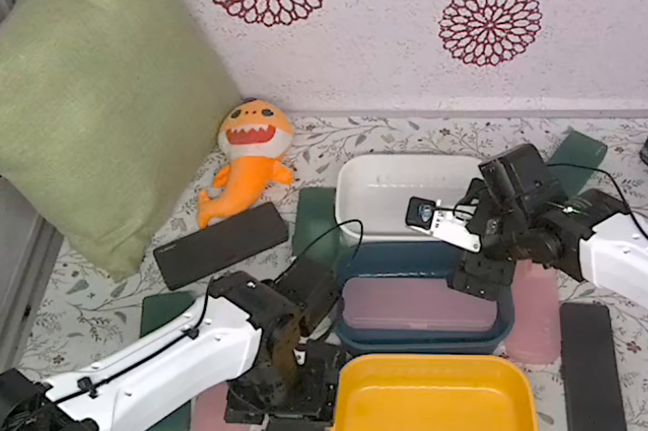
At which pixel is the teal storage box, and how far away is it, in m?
(385, 286), 1.024 m
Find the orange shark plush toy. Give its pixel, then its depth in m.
(253, 134), 1.100 m
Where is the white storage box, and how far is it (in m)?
(372, 186), 1.126 m
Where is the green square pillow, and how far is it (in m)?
(89, 82), 0.593 m
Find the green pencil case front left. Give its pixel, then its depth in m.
(156, 311), 0.982 m
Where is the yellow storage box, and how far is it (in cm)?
(469, 421), 87.8 cm
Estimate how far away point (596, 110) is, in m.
1.276
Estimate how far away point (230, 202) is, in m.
1.081
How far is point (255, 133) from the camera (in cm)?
109.7
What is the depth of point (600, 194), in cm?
66.6
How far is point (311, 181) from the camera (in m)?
1.151
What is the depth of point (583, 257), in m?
0.629
